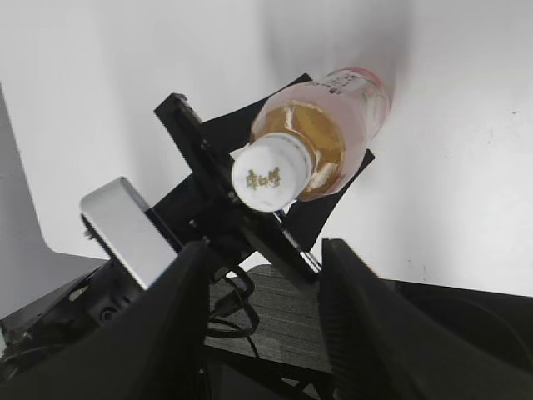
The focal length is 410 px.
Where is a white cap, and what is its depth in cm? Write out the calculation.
Location: (271, 174)
Endpoints: (240, 197), (305, 146)
Size in pixels = sqrt((305 - 240)**2 + (197 - 146)**2) = 83 px
Physical size ~ 3.4 cm
Distance = focal length * physical size / size in pixels = 410 * 3.4 / 83 = 16.8 cm
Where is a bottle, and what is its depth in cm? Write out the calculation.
Location: (313, 129)
Endpoints: (292, 86), (328, 194)
Size in pixels = sqrt((328 - 292)**2 + (194 - 86)**2) = 114 px
Physical size ~ 5.8 cm
Distance = focal length * physical size / size in pixels = 410 * 5.8 / 114 = 20.9 cm
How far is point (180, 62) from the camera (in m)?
0.439
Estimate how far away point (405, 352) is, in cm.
6.7
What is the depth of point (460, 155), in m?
0.329
